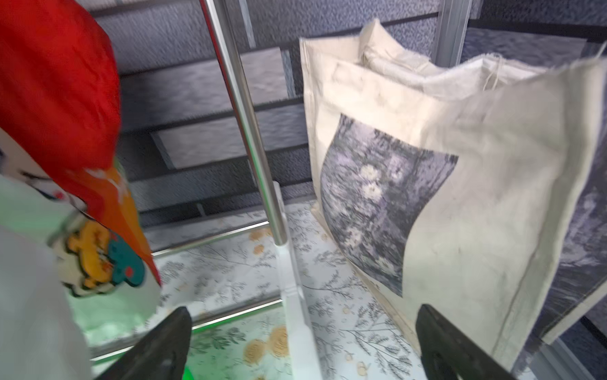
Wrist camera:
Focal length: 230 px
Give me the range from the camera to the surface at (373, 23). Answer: Somewhere near 12.7 inches.
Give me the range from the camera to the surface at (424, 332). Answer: Somewhere near 3.1 inches.
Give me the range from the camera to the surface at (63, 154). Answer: Somewhere near 8.9 inches.
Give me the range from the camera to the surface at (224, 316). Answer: Somewhere near 13.2 inches.
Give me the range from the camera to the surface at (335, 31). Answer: Somewhere near 15.8 inches.
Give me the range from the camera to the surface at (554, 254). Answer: Somewhere near 5.7 inches.
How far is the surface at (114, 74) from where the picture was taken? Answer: About 10.6 inches.
